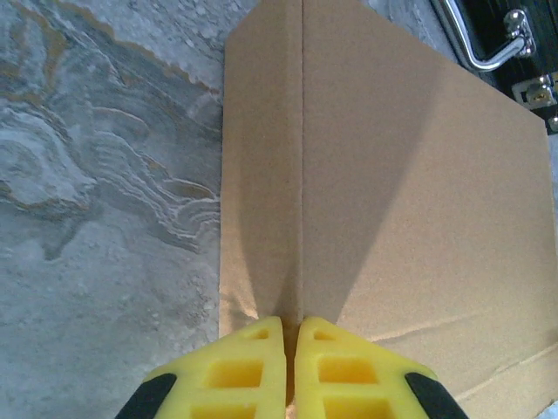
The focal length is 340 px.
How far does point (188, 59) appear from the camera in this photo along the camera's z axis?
0.372 ft

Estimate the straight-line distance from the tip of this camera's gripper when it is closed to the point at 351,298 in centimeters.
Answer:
2.3

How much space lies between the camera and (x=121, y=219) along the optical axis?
0.099 meters

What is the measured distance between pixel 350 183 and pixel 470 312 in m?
0.093

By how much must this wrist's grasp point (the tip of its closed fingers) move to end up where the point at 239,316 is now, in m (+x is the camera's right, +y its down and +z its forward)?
(-0.015, -0.002, 0.014)

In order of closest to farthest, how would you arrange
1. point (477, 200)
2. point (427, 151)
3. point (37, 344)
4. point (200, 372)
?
point (200, 372), point (37, 344), point (427, 151), point (477, 200)

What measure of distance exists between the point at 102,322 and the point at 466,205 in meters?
0.143

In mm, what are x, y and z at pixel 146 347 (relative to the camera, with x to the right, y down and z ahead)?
(-41, 41, 102)

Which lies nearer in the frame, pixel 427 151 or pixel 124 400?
pixel 124 400

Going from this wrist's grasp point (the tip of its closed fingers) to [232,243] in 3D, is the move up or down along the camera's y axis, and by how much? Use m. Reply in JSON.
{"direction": "up", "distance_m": 0.024}

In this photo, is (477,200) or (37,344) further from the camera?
(477,200)

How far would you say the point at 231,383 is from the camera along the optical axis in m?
0.071

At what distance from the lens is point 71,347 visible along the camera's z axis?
90 millimetres

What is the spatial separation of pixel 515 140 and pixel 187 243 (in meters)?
0.178

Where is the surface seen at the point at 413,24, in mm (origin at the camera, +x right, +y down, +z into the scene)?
(77, -110, 201)

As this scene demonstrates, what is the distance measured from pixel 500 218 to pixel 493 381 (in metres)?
0.079

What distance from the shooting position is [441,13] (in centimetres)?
21.4

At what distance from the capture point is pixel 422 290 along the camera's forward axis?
12.6 cm

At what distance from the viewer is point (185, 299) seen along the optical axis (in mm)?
110

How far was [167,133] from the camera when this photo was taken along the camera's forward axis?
10.8cm

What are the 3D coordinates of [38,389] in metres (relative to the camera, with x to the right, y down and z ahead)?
(-0.062, 0.045, 0.086)

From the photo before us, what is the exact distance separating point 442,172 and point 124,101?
0.383ft

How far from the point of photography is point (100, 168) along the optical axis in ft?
0.315

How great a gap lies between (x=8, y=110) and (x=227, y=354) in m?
0.080

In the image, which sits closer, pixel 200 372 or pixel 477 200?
pixel 200 372

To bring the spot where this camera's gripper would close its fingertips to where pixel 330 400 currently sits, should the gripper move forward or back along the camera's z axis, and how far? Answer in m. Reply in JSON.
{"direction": "back", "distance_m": 0.036}

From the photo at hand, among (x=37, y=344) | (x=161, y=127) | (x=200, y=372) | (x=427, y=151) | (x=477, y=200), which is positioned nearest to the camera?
(x=200, y=372)
